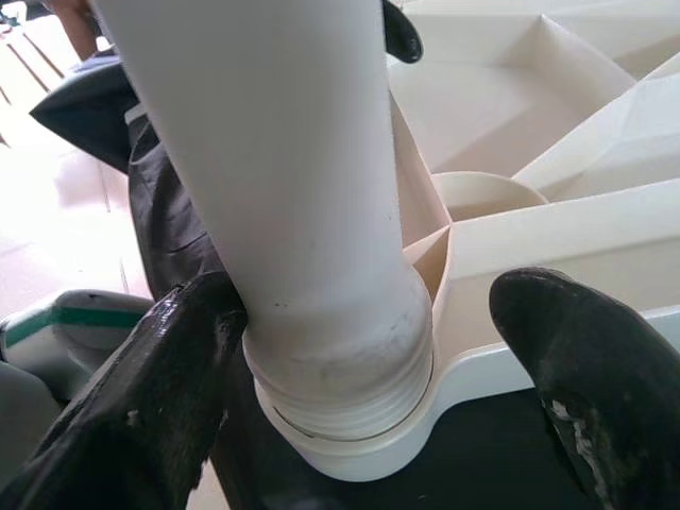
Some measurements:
Out of point x=649, y=385 and point x=359, y=436, closest to the camera is point x=649, y=385.
By my estimate, point x=115, y=30 is 6.0cm from the camera.
Along the camera's viewing axis, point x=275, y=206 is 6.9cm out.
The estimated depth of point x=164, y=439 from the camera is 6.4cm.
The 3D distance between point x=275, y=206 and point x=164, y=439 comes to 3.9cm.
Point x=367, y=133 is at a depth of 6.5cm.
